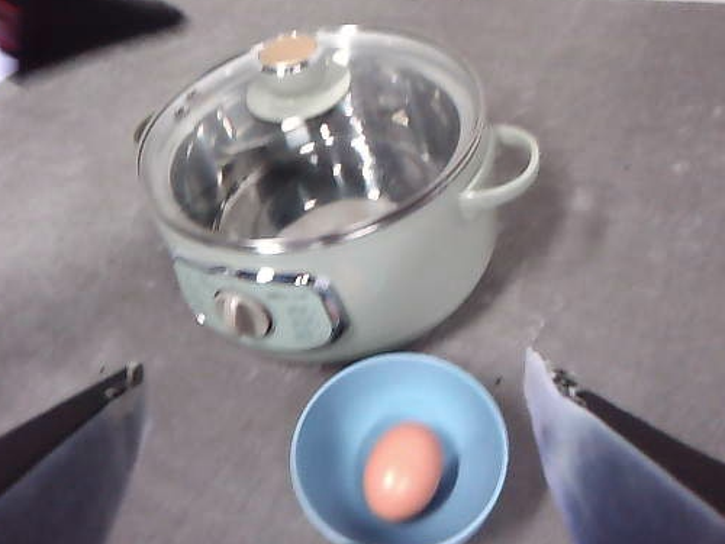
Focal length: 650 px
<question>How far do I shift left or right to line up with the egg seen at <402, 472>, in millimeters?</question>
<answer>right 34 millimeters</answer>
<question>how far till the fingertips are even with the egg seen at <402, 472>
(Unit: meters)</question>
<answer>0.182 meters</answer>
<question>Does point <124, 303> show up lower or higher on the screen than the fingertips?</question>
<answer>higher</answer>
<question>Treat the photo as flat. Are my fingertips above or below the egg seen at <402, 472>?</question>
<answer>above</answer>
